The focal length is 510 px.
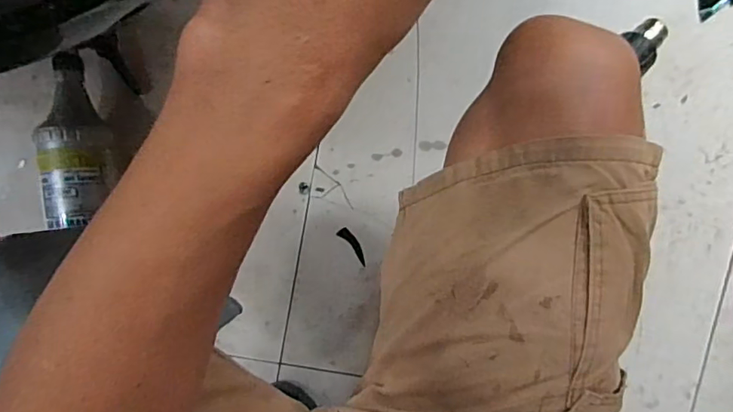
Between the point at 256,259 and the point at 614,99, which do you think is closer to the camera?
the point at 614,99

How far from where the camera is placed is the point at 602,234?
1.132 feet

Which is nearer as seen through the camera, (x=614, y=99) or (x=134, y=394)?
(x=134, y=394)

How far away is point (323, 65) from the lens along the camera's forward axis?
151 mm

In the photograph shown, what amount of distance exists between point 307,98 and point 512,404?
0.303m

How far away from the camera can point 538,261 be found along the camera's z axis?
354 millimetres

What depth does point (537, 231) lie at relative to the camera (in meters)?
0.354

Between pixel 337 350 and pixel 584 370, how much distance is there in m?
0.397

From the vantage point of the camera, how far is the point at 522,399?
0.362m

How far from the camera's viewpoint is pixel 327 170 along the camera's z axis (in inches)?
26.85

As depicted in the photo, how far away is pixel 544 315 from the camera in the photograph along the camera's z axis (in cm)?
35.2

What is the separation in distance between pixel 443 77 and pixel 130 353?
0.592 meters

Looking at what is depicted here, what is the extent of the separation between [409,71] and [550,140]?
360 mm

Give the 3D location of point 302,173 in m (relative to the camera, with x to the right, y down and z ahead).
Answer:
(-0.086, -0.041, 0.676)

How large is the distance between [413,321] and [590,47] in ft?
0.780

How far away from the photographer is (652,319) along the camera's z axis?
724 mm

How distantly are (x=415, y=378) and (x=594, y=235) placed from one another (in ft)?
0.578

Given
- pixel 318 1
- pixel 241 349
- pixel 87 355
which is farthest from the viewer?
pixel 241 349

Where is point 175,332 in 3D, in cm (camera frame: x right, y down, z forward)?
(-7.0, 4.6, 18.0)

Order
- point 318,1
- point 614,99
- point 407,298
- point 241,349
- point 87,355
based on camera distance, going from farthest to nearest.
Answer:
point 241,349 > point 407,298 > point 614,99 > point 87,355 > point 318,1

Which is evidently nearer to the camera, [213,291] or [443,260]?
[213,291]

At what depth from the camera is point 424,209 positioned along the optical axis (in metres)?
0.417

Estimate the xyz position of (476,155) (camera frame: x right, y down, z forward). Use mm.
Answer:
(82, -36, 386)
